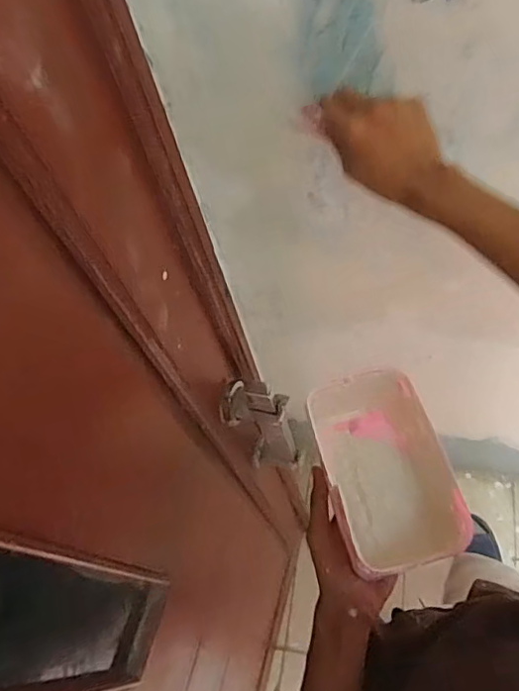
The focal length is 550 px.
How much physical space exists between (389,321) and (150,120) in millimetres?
632

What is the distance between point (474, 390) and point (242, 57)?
42.95 inches

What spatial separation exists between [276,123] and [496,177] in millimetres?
257

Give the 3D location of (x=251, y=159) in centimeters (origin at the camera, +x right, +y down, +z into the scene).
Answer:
(-0.7, -22.3, 66.7)

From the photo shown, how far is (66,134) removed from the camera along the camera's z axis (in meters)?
0.280

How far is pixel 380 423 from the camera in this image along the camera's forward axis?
1.943 ft

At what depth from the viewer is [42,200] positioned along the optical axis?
11.17 inches

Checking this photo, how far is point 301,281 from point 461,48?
43.8cm

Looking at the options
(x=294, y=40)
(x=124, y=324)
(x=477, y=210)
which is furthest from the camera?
(x=294, y=40)

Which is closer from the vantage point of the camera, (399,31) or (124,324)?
(124,324)

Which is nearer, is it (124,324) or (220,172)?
(124,324)

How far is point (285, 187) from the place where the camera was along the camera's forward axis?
0.691 metres

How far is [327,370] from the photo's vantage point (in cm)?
101.9

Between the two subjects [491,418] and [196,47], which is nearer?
[196,47]

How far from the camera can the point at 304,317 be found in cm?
94.8

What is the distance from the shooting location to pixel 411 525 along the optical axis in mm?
524

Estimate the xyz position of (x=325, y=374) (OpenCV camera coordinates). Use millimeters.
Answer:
(127, 55, 1025)

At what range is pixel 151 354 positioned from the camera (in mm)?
429

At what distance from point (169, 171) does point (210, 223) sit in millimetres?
426

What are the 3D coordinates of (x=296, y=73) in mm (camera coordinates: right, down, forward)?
(39, -270, 547)

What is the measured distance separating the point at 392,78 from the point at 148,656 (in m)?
0.593

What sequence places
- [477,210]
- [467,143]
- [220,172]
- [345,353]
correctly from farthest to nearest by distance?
[345,353] → [220,172] → [467,143] → [477,210]

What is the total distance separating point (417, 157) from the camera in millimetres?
462
